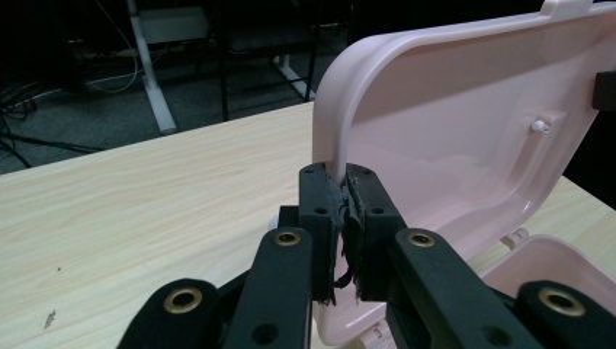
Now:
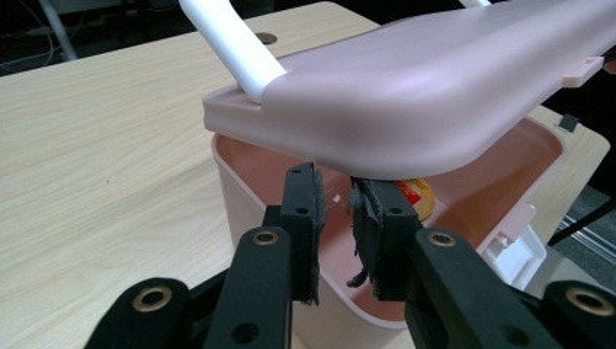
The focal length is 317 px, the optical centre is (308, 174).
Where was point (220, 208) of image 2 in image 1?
out of view
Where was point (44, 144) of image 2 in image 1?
[128, 245]
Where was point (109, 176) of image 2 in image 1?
hidden
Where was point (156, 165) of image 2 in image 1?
hidden
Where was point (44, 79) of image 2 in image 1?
[136, 158]
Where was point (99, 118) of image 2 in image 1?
[182, 216]
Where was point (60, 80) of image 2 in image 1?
[150, 161]
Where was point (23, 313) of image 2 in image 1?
out of view
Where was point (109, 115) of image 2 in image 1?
[192, 214]
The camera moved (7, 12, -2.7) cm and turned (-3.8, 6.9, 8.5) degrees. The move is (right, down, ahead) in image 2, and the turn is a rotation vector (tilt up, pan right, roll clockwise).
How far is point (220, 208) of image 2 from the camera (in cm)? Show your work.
In image 1: out of view, so can't triangulate
Depth ≈ 31.4 cm
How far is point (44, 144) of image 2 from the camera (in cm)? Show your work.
In image 1: (128, 245)
Lens distortion: small
Corrected for the turn = (128, 245) rotated by (3.8, -6.9, -8.5) degrees = (89, 258)
Parallax in y = 258 - 144 = 114 px
Pixels from centre = 258 - 174 = 84 px
Depth = (focal length * move down - pixels from centre * move ahead) / parallax = (317 * 12 - 84 * (-2.7)) / 114 = (3804 - (-226.8)) / 114 = 4030.8 / 114 = 35.4 cm
